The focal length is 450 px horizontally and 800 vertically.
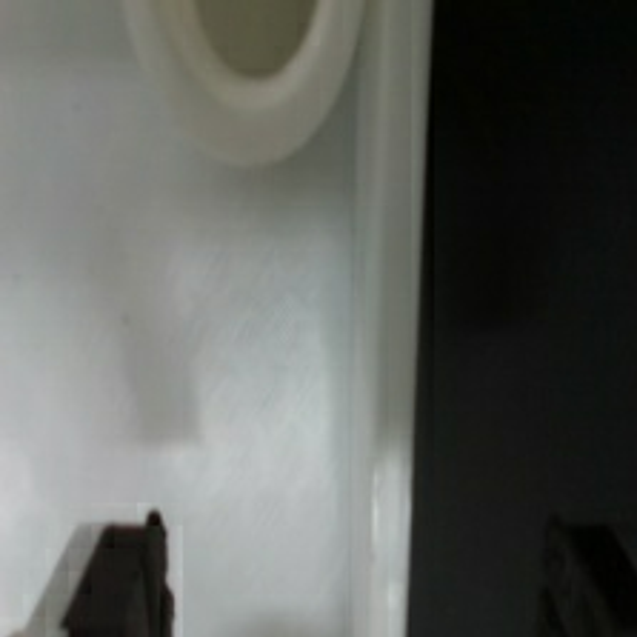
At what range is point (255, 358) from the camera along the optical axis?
10.3 centimetres

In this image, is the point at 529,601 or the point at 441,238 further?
the point at 529,601

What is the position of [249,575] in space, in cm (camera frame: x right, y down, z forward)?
(-1.7, 3.6, 11.4)

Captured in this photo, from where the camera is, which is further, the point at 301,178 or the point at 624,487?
the point at 624,487

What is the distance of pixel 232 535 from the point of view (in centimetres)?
11.2

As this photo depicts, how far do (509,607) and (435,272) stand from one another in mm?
60

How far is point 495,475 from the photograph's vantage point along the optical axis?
114 mm

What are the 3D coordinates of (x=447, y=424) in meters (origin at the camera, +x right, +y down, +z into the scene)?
(0.031, 0.015, 0.110)

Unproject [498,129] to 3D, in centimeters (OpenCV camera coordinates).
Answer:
(3.9, -2.3, 9.7)

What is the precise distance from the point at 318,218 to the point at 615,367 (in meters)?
0.076

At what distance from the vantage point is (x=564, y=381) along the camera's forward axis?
4.33 inches

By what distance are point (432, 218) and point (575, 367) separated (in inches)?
1.69

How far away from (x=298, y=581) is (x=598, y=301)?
0.082 metres

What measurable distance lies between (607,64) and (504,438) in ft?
0.172

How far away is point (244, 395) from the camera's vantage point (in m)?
0.105

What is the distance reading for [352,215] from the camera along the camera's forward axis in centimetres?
9.8

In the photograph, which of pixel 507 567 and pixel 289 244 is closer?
pixel 289 244

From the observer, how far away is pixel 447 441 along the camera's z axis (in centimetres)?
11.1

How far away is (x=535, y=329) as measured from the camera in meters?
0.107

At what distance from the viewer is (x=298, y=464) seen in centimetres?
10.9
